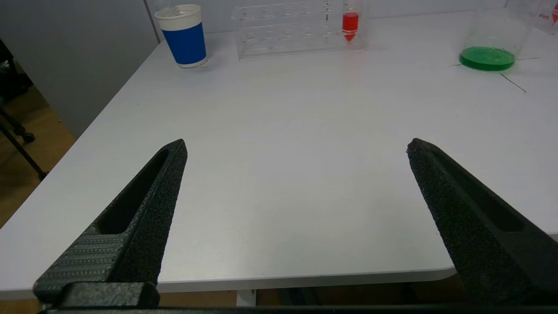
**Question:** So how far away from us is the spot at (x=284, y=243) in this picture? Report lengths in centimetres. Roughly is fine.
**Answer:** 24 centimeters

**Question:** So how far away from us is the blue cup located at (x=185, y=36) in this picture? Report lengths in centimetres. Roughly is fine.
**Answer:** 49 centimeters

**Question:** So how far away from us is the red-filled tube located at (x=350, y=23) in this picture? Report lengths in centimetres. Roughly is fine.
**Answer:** 50 centimeters

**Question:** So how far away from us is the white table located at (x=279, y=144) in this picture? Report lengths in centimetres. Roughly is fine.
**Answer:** 34 centimeters

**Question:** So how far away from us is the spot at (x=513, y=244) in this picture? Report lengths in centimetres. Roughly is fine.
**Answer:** 7 centimeters

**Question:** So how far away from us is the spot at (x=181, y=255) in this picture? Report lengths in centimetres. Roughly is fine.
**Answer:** 24 centimeters

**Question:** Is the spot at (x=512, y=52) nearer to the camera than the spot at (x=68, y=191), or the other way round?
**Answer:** The spot at (x=68, y=191)

